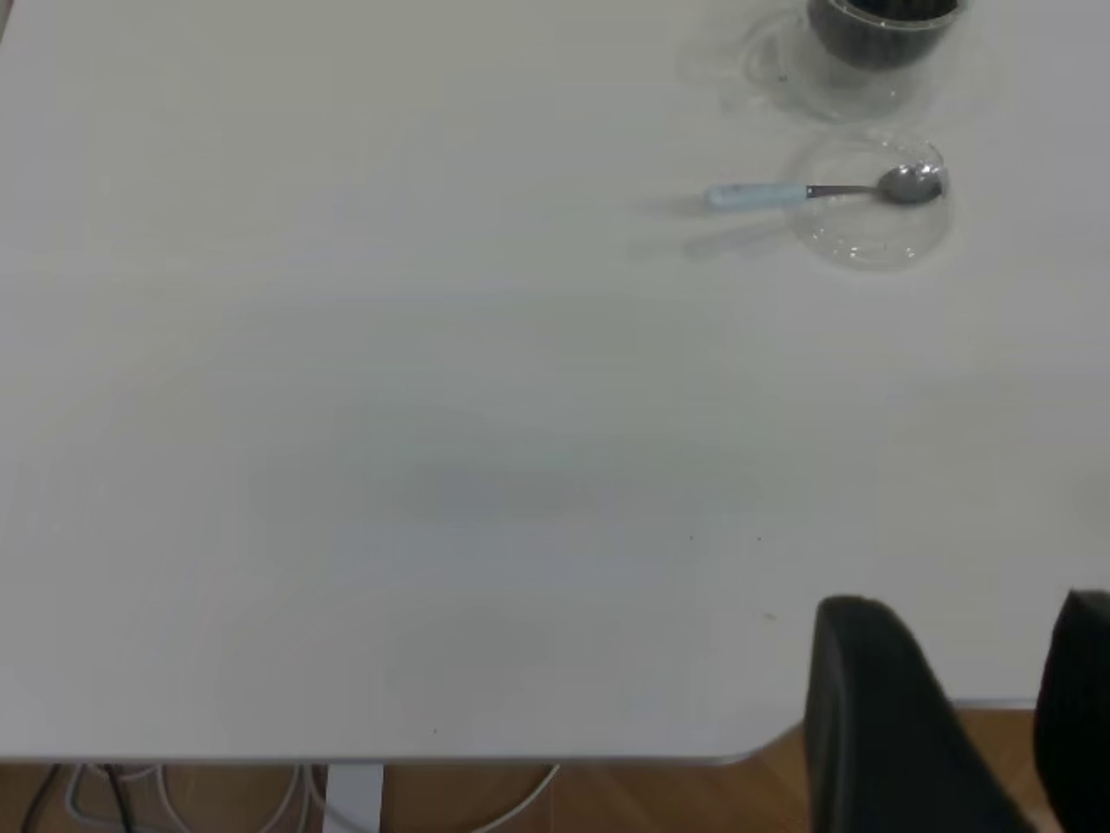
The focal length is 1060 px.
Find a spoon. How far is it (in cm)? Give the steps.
Pixel: (911, 183)
Edges: (709, 205), (940, 182)
Apparent span = sqrt((940 - 709)**2 + (205 - 182)**2) = 232 px
Real span ~ 12.3 cm
Distance = focal length * real span / apparent span = 1060 * 12.3 / 232 = 56.2 cm
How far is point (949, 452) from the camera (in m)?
0.51
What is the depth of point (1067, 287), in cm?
54.5
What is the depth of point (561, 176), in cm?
56.9
